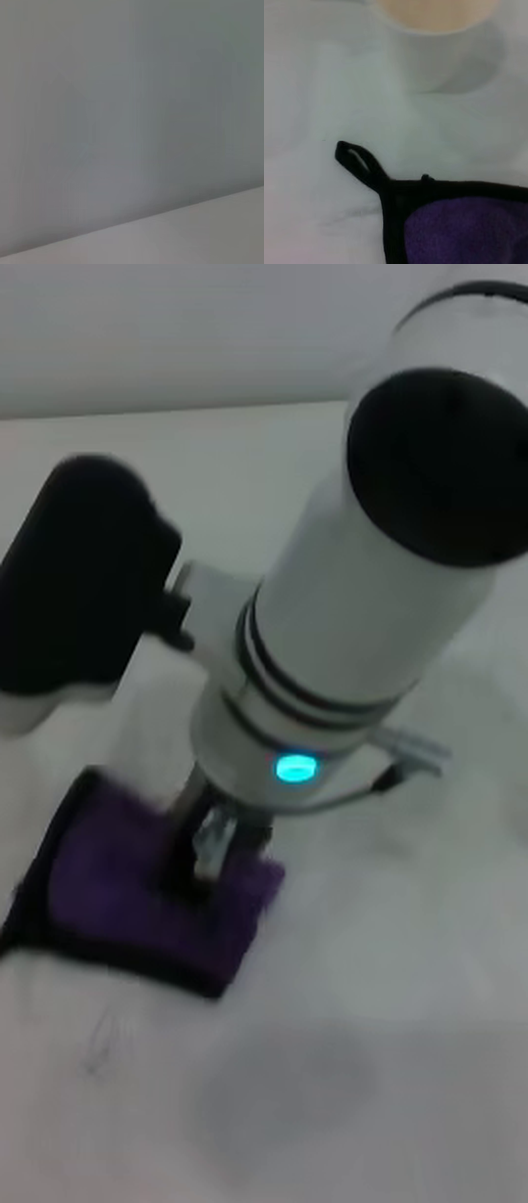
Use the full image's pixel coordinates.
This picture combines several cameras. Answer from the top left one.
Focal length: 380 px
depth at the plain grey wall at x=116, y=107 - 17.9in
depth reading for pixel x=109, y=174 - 18.8in
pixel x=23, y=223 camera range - 18.0in
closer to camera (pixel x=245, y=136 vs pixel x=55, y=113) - pixel x=55, y=113
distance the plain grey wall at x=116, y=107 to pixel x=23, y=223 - 7.0in
